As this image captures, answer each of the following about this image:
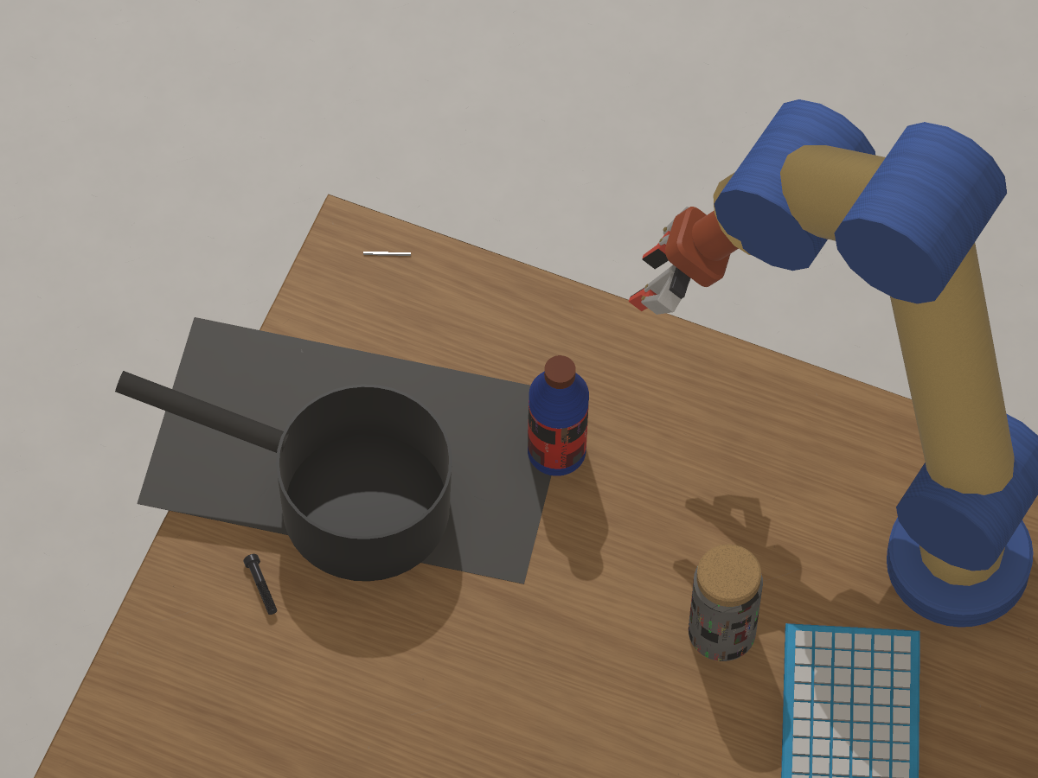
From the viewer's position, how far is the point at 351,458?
13.493 feet

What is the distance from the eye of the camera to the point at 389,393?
159.56 inches

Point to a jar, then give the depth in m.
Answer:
(725,602), 3.904 m

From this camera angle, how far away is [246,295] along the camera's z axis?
197.11 inches

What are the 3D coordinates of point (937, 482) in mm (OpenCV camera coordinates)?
(391, 88, 3879)

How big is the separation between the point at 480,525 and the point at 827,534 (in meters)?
0.341

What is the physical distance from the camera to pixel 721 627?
394.3 centimetres

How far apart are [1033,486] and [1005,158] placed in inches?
50.05

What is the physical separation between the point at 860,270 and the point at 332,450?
71.6 cm

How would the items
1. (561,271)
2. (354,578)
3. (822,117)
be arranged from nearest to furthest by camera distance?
(822,117) → (354,578) → (561,271)

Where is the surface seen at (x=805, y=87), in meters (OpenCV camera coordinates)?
(0.356, -0.375, 5.163)

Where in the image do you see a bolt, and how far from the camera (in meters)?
(260, 582), 4.036 meters

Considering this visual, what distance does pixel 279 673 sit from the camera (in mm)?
4002

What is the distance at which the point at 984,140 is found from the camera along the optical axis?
512.8 centimetres

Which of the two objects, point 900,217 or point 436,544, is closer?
point 900,217

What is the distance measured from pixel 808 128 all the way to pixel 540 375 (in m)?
0.405

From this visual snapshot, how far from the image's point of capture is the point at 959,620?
401.8 centimetres

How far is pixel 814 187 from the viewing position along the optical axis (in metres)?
3.700
